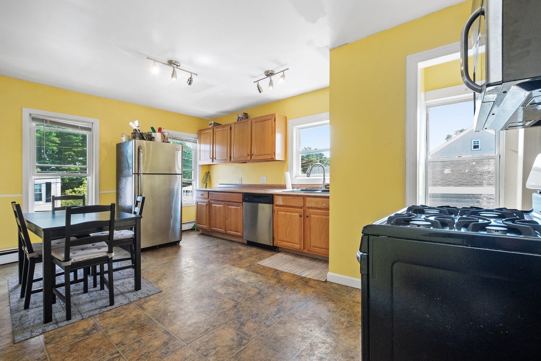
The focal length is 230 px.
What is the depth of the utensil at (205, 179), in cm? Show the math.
Endpoints: (207, 171), (204, 187)
True size ≈ 37.4 cm
Apparent size = sqrt((207 - 204)^2 + (187 - 171)^2) = 16 px
Depth = focal length * true size / apparent size = 230 * 37.4 / 16 = 537.6 cm
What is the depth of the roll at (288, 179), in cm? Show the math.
Endpoints: (287, 171), (289, 189)
True size ≈ 29.8 cm
Apparent size = sqrt((289 - 287)^2 + (189 - 171)^2) = 18 px
Depth = focal length * true size / apparent size = 230 * 29.8 / 18 = 380.8 cm
